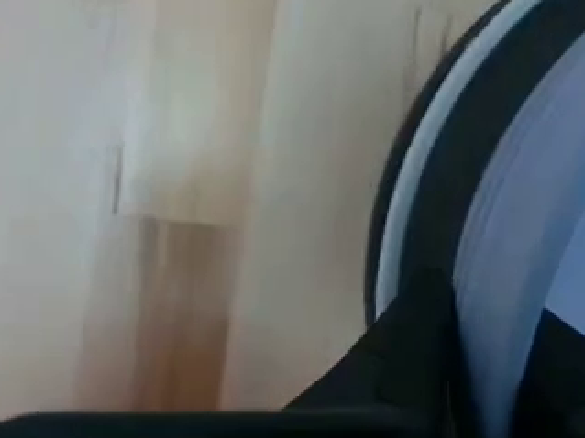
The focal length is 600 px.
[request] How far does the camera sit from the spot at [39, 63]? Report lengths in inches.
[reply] 7.3 in
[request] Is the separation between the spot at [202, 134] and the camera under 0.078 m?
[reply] no
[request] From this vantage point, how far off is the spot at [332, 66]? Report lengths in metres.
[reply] 0.187 m
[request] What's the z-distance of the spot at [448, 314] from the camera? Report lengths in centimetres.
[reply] 8.4 cm
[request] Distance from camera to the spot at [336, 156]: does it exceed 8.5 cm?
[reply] yes
